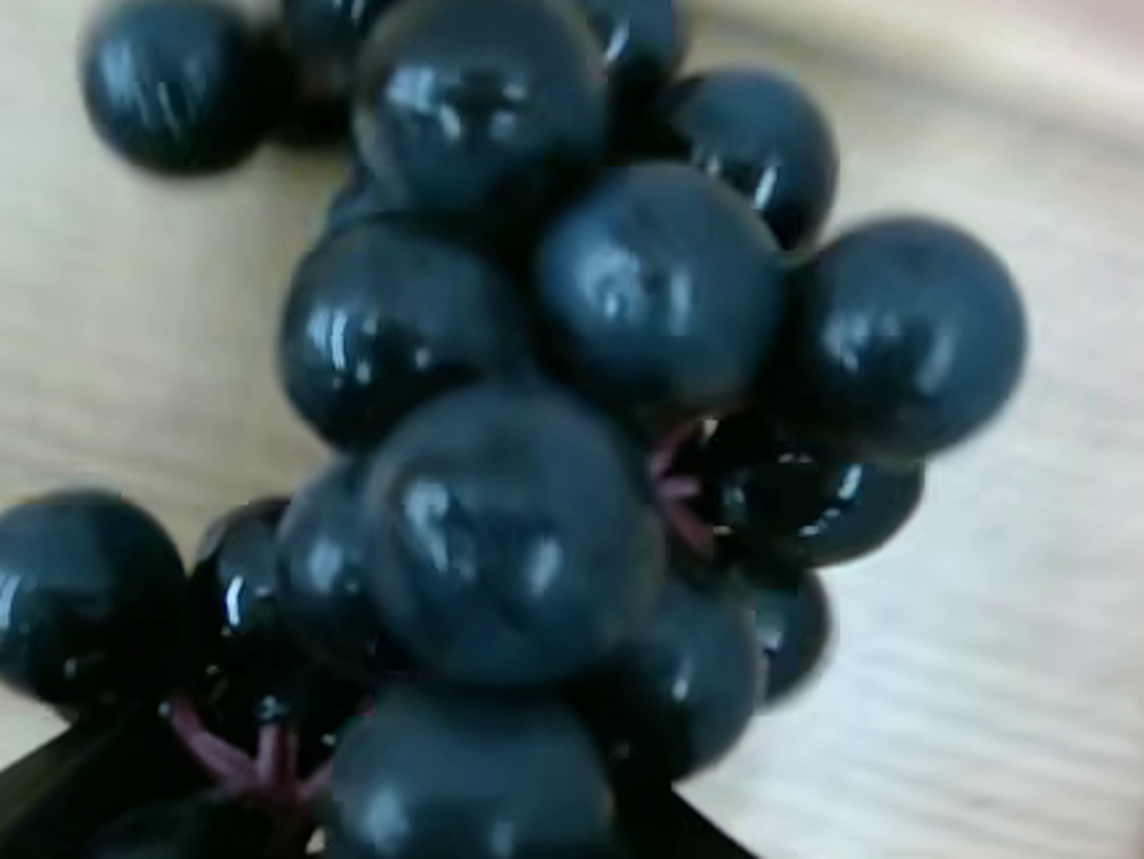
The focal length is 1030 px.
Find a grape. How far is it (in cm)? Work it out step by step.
Location: (513, 440)
Edges: (468, 387), (553, 684)
Size in the image = sqrt((553 - 468)^2 + (684 - 387)^2) = 309 px
True size: about 2.7 cm
Depth = focal length * true size / size in the image = 1030 * 2.7 / 309 = 9.0 cm
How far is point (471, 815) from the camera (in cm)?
8.3
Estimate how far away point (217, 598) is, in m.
0.118
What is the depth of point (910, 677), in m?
0.144
